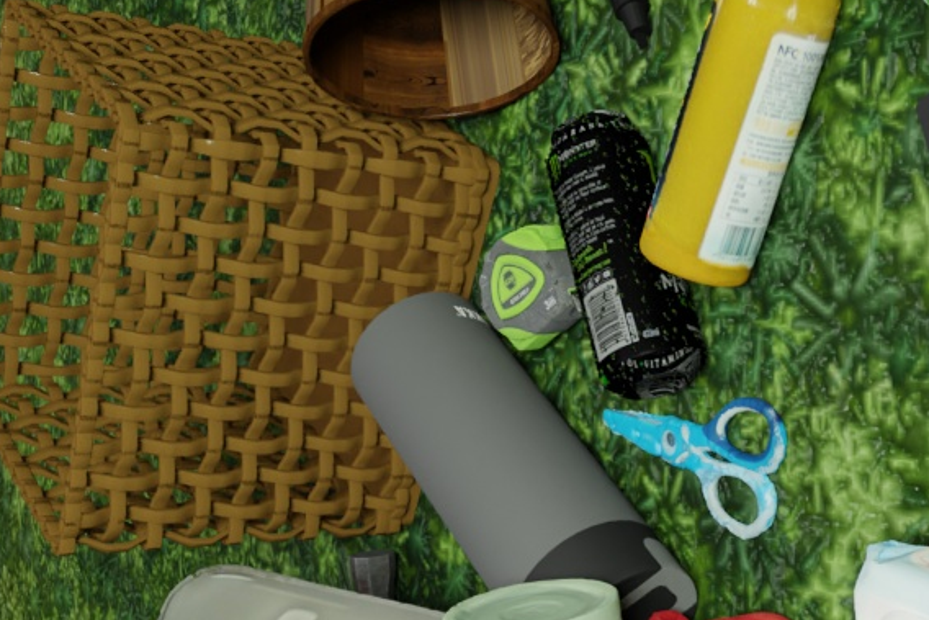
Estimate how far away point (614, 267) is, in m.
0.698
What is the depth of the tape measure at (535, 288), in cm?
79.9
